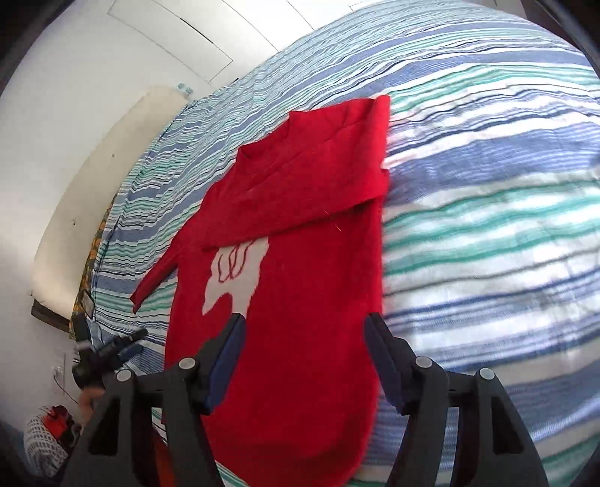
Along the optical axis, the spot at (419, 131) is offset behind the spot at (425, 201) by 27 millimetres.
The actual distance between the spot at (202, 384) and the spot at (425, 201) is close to 189 millimetres.
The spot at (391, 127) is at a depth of 217 millimetres.
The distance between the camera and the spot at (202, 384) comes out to 68 millimetres.
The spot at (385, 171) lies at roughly 197 millimetres from the camera.
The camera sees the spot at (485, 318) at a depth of 108 millimetres.
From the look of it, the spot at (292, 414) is 148 millimetres from the camera.
